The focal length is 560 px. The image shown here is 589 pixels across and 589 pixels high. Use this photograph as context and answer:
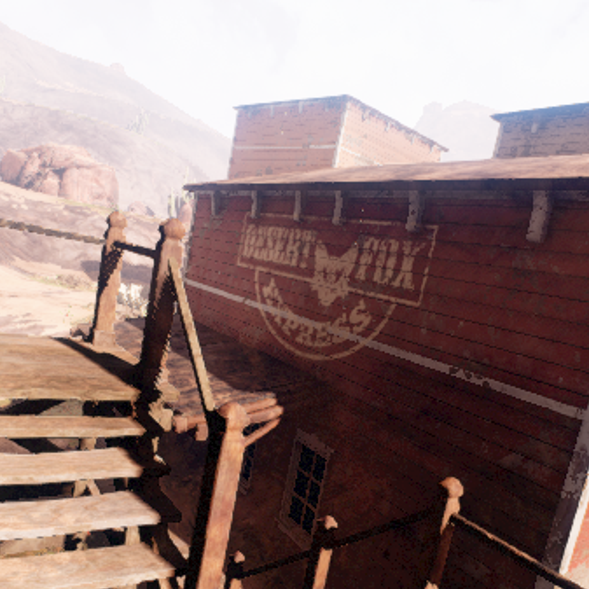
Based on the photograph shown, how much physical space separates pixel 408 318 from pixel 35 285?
2833 centimetres

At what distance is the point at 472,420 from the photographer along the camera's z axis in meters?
6.12

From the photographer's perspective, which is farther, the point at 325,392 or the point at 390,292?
the point at 325,392

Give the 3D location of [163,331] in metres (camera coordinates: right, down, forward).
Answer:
(-0.92, 0.27, 3.94)

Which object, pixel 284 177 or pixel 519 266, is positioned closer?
pixel 519 266

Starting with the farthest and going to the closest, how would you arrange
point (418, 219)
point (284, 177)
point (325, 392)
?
1. point (284, 177)
2. point (325, 392)
3. point (418, 219)

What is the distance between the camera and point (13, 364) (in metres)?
3.88

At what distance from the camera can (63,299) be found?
28.0m

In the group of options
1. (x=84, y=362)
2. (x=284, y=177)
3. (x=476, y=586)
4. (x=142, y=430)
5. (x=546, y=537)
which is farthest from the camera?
(x=284, y=177)

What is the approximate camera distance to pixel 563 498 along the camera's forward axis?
5.10m

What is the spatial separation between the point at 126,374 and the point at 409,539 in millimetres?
4351

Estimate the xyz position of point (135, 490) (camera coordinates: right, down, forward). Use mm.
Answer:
(-1053, 1303, 3575)

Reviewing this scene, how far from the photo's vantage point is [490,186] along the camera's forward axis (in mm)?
6167

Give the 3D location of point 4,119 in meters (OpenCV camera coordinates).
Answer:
(-37.07, -21.81, 75.66)

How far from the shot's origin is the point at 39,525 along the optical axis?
2889mm

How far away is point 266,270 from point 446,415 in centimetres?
481

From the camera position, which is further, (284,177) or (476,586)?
(284,177)

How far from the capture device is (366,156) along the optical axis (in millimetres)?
27780

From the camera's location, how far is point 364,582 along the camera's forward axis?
7.09 metres

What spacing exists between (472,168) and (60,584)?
6902 millimetres

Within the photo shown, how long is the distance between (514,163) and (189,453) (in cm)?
950

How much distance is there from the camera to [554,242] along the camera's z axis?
18.6 feet

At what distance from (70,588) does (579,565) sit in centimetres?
492
